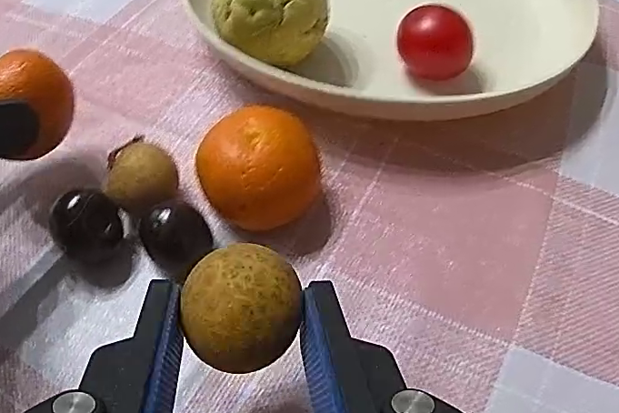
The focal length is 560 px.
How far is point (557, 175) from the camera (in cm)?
18.0
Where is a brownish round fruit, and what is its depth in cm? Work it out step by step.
Position in the image: (240, 297)
Edges: (240, 243), (240, 372)
Size in the image = 372 - 243 = 129 px
Physical size ~ 2.7 cm
Depth = focal length * physical size / size in the image = 560 * 2.7 / 129 = 11.7 cm
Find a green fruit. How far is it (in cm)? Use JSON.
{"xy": [270, 1], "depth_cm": 19.2}
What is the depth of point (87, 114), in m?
0.229
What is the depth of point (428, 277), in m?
0.161
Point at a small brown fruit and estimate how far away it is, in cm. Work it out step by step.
Position in the image: (139, 169)
Edges: (107, 195), (171, 158)
Size in the image = sqrt((171 - 107)**2 + (195 - 158)**2) = 74 px
Physical size ~ 2.4 cm
Depth = focal length * physical size / size in the image = 560 * 2.4 / 74 = 18.2 cm
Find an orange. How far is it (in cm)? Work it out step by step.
Position in the image: (255, 156)
Edges: (232, 113), (286, 223)
Size in the image = sqrt((286 - 232)**2 + (223 - 113)**2) = 123 px
Physical size ~ 3.8 cm
Depth = focal length * physical size / size in the image = 560 * 3.8 / 123 = 17.3 cm
